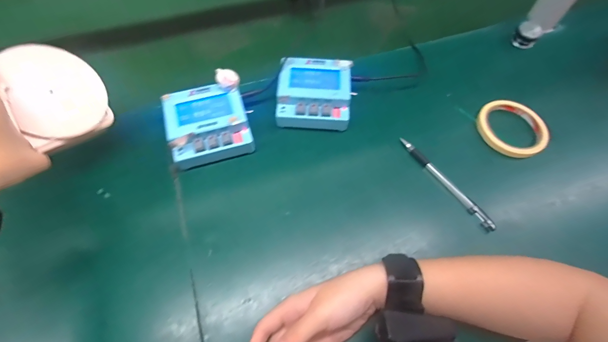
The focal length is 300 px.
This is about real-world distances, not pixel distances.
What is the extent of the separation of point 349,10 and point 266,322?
21.39 inches

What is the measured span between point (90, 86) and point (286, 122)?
242 millimetres

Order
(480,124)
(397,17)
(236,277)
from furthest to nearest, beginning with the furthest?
(236,277)
(397,17)
(480,124)

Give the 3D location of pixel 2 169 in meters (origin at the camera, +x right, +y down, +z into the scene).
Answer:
(-0.266, -0.002, 0.265)

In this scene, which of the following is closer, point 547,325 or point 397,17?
point 547,325

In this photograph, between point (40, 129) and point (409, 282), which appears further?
point (40, 129)

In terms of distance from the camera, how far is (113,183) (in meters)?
0.440

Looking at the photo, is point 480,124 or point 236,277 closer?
point 480,124

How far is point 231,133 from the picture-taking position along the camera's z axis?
398mm

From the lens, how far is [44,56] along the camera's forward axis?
330 mm

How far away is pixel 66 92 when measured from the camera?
1.129 feet

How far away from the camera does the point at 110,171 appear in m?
0.438

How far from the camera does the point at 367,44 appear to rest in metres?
0.595

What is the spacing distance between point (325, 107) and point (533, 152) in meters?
0.286

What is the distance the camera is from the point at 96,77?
1.191 feet

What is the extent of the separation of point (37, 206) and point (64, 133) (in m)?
0.113

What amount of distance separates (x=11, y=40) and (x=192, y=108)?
4.340ft

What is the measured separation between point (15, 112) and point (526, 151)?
1.991 feet

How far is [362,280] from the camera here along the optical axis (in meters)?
0.289

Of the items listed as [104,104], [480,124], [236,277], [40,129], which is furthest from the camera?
[236,277]

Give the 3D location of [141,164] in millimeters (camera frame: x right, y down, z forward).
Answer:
(-251, -10, 465)

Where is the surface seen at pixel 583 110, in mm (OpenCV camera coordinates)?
(580, -126, 624)

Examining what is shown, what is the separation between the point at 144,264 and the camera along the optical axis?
1.468 feet
